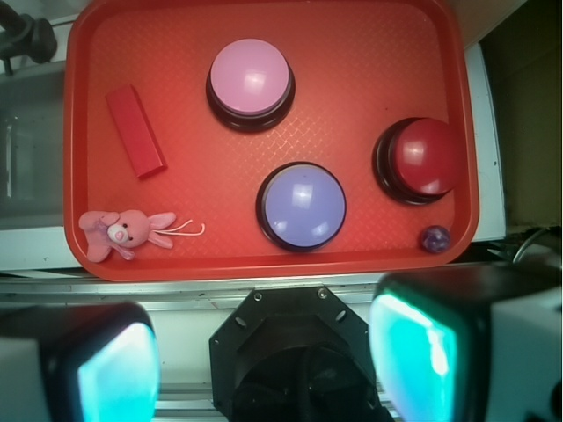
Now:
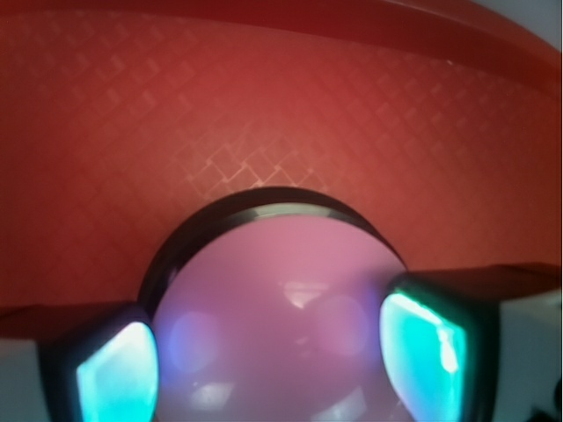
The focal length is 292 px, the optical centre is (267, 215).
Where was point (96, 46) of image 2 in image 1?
[186, 17]
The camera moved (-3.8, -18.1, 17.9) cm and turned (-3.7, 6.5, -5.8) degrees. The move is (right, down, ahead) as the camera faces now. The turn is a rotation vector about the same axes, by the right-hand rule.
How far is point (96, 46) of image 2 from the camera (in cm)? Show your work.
Match in image 1: (186, 17)
Lens distortion: too large to triangulate
Depth by eye ≈ 9.2 cm
